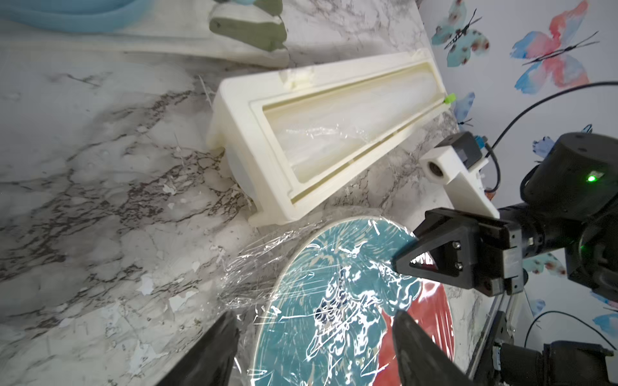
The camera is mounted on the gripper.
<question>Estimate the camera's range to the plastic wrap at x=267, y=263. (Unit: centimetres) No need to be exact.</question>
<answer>Roughly 20 cm from the viewpoint.</answer>
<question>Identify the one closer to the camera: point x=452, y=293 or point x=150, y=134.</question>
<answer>It looks like point x=150, y=134 is nearer.</answer>
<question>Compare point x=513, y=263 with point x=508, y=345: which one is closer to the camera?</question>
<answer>That's point x=513, y=263.</answer>
